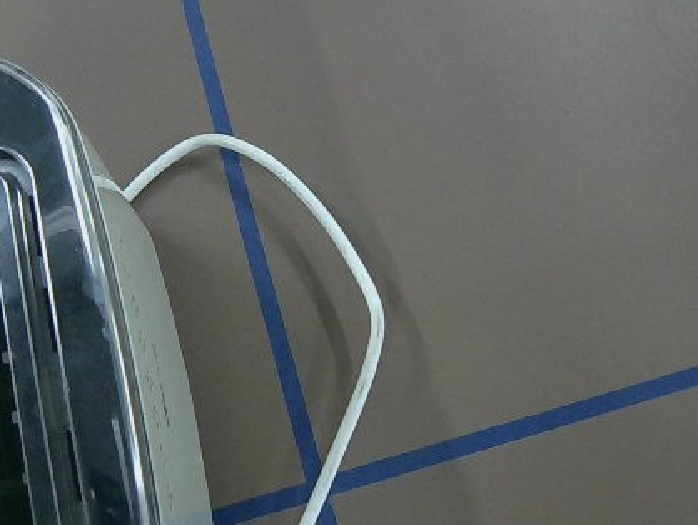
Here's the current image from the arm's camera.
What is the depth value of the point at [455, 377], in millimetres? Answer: Somewhere near 429 mm.
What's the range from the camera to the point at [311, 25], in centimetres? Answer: I'd estimate 47.0 cm.
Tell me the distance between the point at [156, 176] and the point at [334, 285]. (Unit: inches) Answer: Best guess: 4.7 in.
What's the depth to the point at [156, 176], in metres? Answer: I'd say 0.442 m.
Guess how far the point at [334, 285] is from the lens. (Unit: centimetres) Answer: The depth is 43.5 cm.
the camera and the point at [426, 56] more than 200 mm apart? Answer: yes
